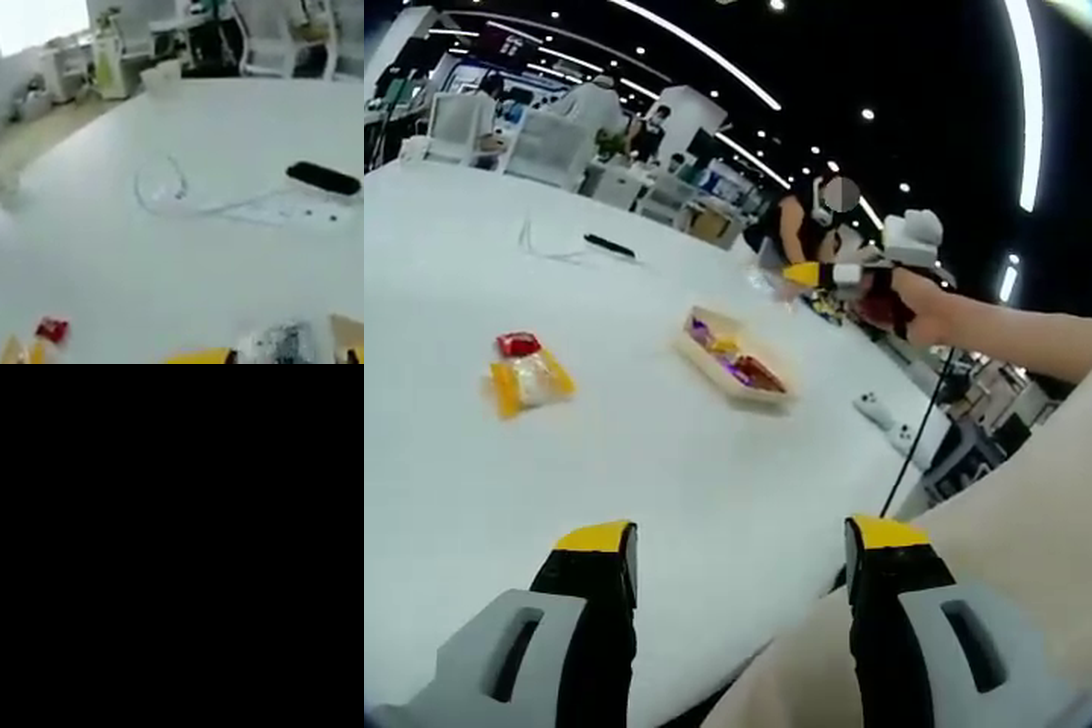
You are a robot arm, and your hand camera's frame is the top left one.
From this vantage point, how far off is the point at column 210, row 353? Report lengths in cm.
9.8 centimeters

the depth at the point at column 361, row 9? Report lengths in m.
1.378 meters

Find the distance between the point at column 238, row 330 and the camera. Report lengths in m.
0.313 meters

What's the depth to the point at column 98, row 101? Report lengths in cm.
429.2 centimeters

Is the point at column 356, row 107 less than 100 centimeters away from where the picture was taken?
yes

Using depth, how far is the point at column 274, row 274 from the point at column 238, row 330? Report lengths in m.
0.079 meters

